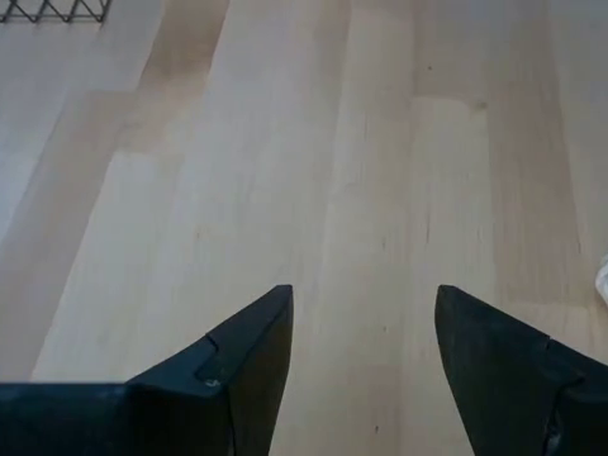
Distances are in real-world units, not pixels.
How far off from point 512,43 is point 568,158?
9.3 centimetres

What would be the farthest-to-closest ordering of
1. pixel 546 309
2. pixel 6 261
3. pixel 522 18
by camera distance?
pixel 522 18 → pixel 6 261 → pixel 546 309

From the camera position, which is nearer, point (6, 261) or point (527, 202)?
point (527, 202)

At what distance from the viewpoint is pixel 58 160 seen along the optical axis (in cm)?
26.9

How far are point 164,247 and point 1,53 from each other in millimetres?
211

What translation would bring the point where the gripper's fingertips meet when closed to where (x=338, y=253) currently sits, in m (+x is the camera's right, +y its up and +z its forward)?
(0.002, 0.006, 0.115)

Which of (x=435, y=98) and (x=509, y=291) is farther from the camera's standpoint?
(x=435, y=98)

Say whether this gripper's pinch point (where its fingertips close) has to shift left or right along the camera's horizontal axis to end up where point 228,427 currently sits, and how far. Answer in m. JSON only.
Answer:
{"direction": "left", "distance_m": 0.028}

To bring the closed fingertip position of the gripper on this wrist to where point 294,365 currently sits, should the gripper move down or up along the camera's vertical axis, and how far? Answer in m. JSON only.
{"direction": "down", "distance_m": 0.048}

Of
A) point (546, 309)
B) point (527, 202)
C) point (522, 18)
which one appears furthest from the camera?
point (522, 18)

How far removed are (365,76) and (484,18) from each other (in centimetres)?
9.8

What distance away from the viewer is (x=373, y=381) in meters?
0.20

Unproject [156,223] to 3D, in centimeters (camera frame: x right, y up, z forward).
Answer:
(-8.5, 0.3, 24.3)

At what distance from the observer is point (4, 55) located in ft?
1.02

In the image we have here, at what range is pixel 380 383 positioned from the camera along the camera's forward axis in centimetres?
19.6

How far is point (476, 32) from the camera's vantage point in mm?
275

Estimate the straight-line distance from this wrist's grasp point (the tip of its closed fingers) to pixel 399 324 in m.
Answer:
0.11

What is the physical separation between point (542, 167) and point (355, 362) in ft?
0.51

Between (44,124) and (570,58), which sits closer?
(570,58)

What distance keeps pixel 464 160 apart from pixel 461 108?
3.8 centimetres

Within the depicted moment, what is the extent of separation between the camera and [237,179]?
0.25 meters

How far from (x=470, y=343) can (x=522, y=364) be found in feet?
0.06

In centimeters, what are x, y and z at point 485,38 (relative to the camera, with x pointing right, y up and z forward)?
(12.4, 13.0, 27.2)

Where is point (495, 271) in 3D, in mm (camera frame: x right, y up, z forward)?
(102, -23, 210)

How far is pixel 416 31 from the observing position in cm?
28.1

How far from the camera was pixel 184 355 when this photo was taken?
68 mm

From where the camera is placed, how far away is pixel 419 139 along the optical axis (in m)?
0.25
